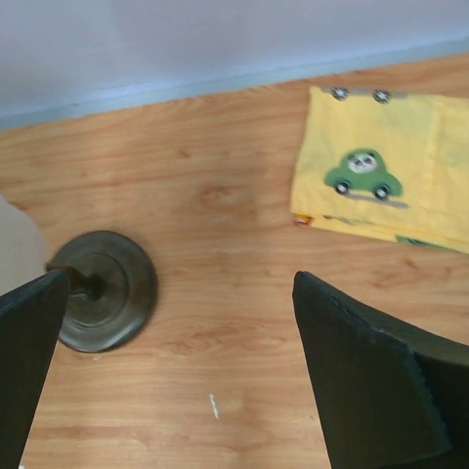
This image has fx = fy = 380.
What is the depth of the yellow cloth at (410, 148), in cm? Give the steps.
Physical span ≈ 18.1 cm
Edges: (399, 241), (417, 95)
Span in pixels = √((417 - 399)² + (241 - 95)²) = 147 px
Depth = focal length · physical span / span in pixels = 380 · 18.1 / 147 = 46.8 cm
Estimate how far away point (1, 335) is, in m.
0.100
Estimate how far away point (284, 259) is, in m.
0.462
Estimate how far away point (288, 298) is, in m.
0.450
